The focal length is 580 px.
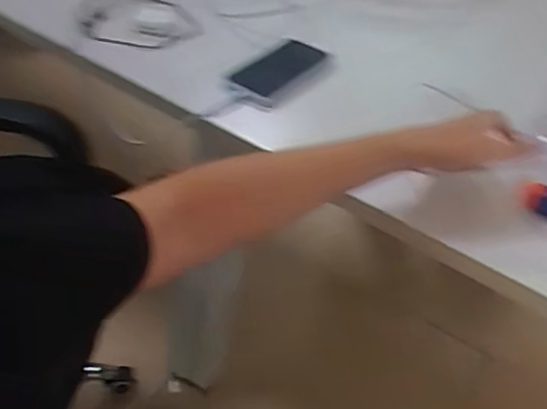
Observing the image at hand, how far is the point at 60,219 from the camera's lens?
2.881 ft

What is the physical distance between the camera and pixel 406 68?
3.166ft

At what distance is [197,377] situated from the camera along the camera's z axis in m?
1.270

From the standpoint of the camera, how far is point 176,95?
0.775m

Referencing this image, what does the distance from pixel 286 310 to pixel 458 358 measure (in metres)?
0.539

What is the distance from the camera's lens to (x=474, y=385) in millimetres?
1575

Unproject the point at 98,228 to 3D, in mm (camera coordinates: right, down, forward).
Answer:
(-264, 37, 871)

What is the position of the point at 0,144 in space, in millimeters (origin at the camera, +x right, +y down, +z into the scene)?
(-409, -90, 862)

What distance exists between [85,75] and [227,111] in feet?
0.654

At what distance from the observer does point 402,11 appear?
0.976 m

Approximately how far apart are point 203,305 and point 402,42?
66.3 centimetres

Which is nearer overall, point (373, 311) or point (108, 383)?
point (108, 383)

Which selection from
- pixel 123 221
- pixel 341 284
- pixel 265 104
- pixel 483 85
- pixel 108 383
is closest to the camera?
pixel 265 104

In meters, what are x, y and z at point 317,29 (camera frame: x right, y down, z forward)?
(0.067, -0.270, 0.888)

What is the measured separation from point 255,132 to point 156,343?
656mm

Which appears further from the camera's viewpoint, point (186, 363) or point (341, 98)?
point (186, 363)

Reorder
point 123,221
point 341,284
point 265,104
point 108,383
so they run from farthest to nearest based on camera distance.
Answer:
point 341,284
point 108,383
point 123,221
point 265,104

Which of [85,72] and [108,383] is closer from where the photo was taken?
[85,72]

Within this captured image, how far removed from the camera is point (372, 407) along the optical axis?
166.3 centimetres

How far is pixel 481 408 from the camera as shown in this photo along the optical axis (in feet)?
5.186

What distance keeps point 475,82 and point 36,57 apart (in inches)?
27.97

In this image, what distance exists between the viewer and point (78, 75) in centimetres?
76.7

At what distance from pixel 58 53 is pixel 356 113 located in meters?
0.408
